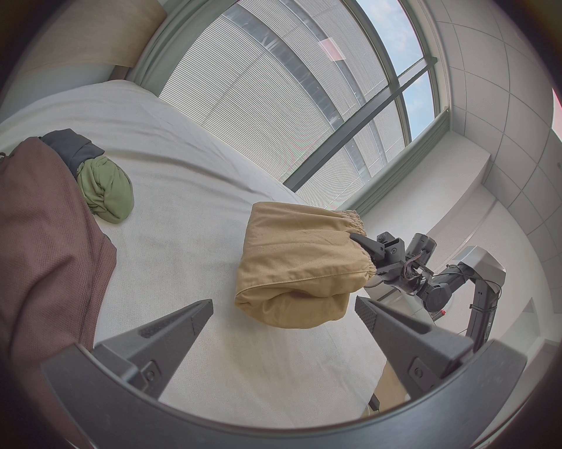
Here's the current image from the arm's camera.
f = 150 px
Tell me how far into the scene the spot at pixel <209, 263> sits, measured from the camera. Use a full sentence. The spot at pixel <209, 263> sits 27.3 cm from the camera.
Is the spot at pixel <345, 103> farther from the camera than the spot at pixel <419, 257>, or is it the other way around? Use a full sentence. Checking the spot at pixel <345, 103> against the spot at pixel <419, 257>, the farther from the camera turns out to be the spot at pixel <345, 103>.
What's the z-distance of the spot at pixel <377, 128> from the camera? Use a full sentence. The camera is separated from the spot at pixel <377, 128> by 130.9 cm.
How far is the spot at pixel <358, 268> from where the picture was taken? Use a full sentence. The distance between the camera and the spot at pixel <358, 268> comes out to 18.8 cm.
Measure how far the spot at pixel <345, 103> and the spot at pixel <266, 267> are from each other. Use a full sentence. A straight line from the spot at pixel <345, 103> to the spot at pixel <266, 267> would be 163.3 cm long.
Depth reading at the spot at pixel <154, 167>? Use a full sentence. In this image, the depth of the spot at pixel <154, 167> is roughly 29.9 cm.
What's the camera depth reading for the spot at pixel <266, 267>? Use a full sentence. From the lens, the spot at pixel <266, 267> is about 19.3 cm away.
